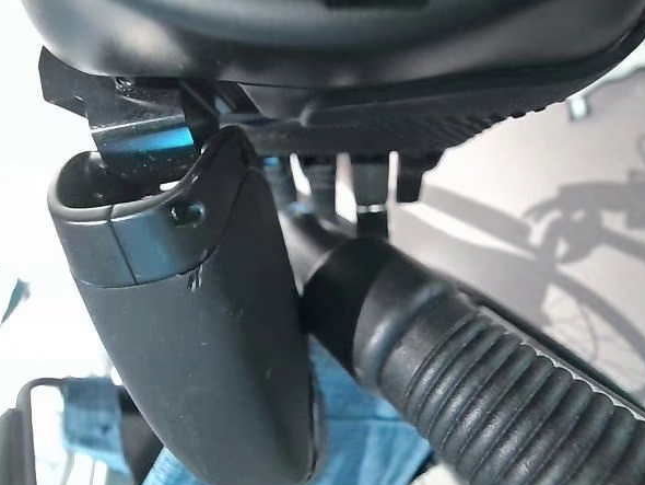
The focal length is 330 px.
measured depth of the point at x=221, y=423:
7cm
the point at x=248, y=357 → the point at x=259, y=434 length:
2cm
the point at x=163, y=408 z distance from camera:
7cm
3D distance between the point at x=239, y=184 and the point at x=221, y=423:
5cm
